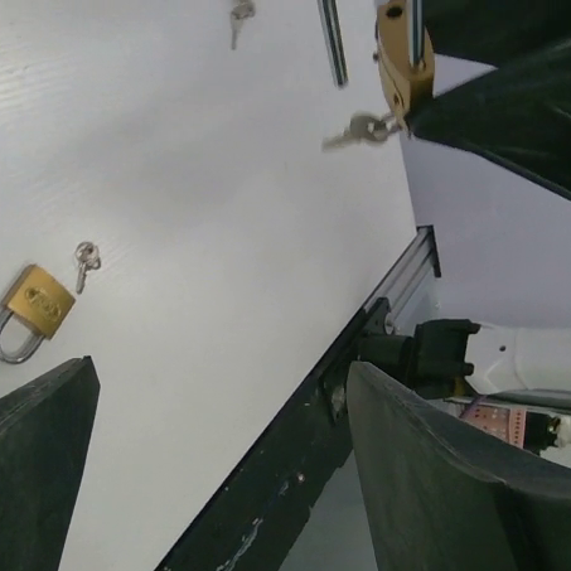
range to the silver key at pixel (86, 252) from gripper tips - 24 cm
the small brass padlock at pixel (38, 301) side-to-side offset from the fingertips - Left: 12 cm
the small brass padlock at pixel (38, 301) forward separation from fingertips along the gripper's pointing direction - 13 cm
